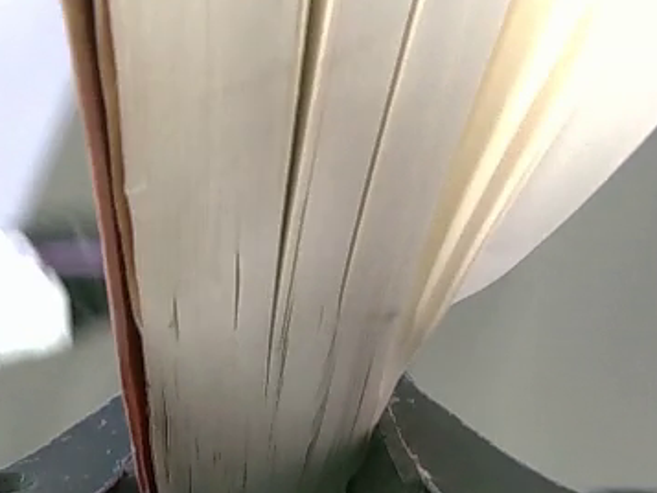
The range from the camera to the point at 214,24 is 6.2 centimetres.
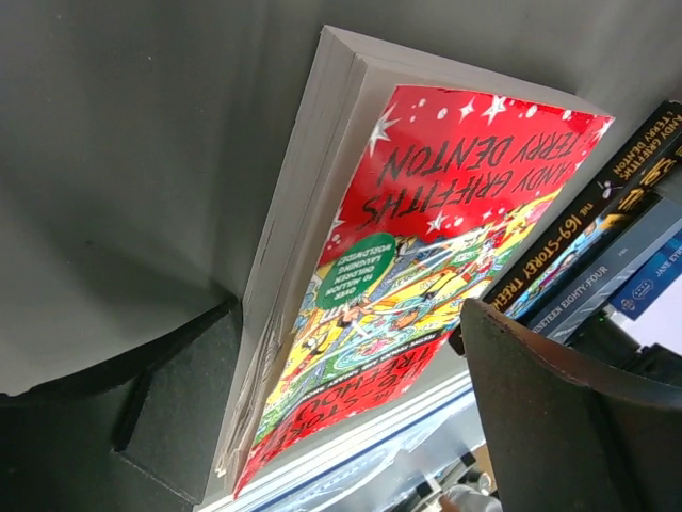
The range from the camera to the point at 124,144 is 9.1 centimetres.
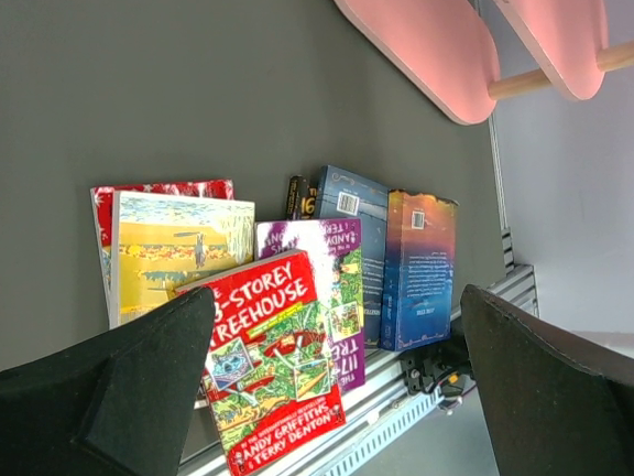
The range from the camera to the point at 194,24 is 43.8 centimetres.
